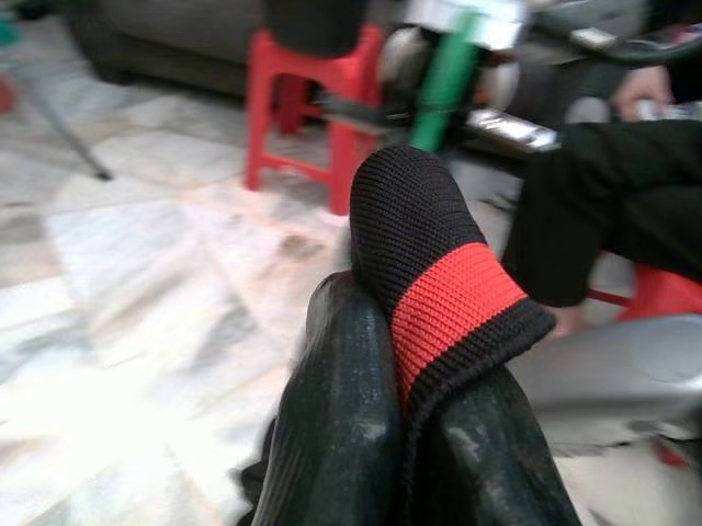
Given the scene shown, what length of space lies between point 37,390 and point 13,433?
82 mm

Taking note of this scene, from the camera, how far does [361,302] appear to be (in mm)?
71

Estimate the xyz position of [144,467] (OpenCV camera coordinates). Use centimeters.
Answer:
(-38.7, 38.0, 80.4)

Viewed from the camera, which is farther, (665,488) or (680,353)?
(665,488)

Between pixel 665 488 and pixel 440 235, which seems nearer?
pixel 440 235

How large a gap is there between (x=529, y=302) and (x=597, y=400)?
0.304m

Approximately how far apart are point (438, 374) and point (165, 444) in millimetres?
924

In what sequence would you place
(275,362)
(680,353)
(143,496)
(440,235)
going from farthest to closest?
(275,362)
(143,496)
(680,353)
(440,235)

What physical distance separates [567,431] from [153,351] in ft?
2.825

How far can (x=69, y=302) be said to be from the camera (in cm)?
99.6

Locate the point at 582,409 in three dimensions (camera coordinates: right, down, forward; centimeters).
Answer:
(16.7, 10.9, 32.1)

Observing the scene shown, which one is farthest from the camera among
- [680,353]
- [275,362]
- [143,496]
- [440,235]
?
[275,362]

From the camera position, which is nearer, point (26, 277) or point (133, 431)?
point (133, 431)

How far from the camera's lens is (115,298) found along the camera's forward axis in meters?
1.019

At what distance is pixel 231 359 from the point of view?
967 mm

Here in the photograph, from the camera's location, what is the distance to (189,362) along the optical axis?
94.8 centimetres

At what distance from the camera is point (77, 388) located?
87.7 cm

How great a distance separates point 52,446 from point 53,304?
1.080 feet

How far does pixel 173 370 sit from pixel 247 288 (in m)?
0.262

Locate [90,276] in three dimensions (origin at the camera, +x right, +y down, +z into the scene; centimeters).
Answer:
(-63.3, 3.8, 105.0)

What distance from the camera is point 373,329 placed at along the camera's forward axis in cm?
6.5

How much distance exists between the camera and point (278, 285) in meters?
1.122

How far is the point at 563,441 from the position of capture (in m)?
0.344
